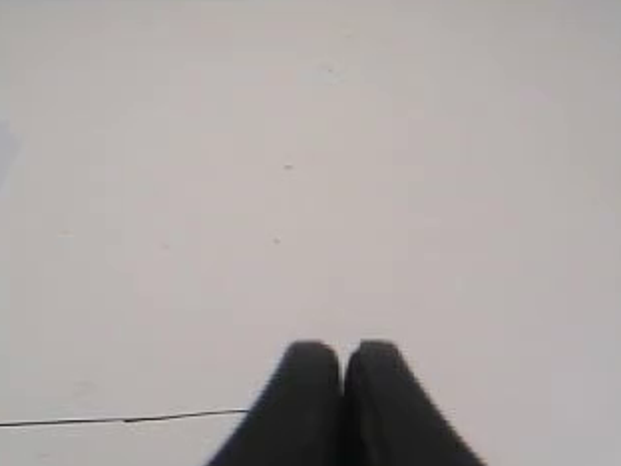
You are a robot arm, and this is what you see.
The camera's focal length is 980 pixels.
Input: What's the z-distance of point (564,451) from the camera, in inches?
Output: I'd estimate 13.3 in.
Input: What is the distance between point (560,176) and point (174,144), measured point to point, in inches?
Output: It comes to 7.7 in.
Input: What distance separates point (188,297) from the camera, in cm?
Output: It's roughly 40.6 cm from the lens.
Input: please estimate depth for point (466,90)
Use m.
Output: It's 0.544 m away.
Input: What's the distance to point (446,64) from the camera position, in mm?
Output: 571 mm from the camera.
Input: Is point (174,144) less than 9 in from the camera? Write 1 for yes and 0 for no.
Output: 0
